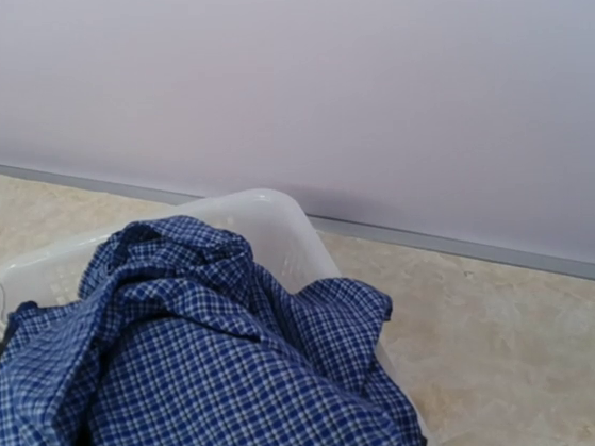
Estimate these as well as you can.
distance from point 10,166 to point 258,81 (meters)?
It comes to 0.413 m.
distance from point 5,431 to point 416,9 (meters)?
It comes to 0.401 m.
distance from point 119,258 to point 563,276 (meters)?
It comes to 0.412 m.
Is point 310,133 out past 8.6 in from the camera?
Yes
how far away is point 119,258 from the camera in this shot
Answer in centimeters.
Maybe 35.6 cm.
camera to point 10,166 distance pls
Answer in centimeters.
69.9 cm.
